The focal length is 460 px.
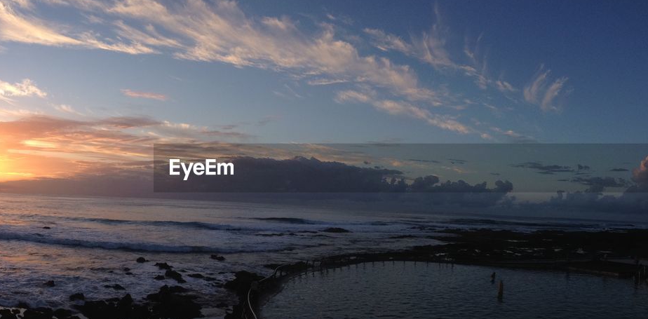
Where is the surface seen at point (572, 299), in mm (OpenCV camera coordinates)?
(17336, 9849, 33719)

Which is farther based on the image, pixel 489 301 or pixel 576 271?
pixel 576 271

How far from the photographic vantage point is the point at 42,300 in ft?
91.2

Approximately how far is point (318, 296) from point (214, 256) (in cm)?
2452

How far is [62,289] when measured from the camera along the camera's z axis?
1220 inches

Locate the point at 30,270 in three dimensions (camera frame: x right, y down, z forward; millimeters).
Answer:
(-25815, 9765, 38453)

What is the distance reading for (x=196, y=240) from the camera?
70.6m

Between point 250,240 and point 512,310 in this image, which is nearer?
point 512,310

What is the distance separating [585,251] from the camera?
73.7 meters

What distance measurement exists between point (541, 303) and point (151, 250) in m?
44.6

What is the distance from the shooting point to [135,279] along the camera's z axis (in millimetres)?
36364

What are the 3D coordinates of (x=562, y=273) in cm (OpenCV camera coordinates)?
(2270, 1101, 4595)

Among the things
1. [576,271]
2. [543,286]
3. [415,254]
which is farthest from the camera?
[415,254]

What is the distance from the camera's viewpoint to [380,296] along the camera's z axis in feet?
105

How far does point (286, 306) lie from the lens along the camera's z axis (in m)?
28.3

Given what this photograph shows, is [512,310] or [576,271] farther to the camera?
[576,271]

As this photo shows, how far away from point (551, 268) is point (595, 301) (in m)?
16.5

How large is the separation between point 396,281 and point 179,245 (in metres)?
36.0

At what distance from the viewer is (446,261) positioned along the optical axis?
170ft

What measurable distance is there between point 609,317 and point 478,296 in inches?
304

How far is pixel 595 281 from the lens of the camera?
4187cm

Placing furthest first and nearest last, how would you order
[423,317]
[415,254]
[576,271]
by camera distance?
[415,254], [576,271], [423,317]

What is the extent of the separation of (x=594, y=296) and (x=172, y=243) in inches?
2013
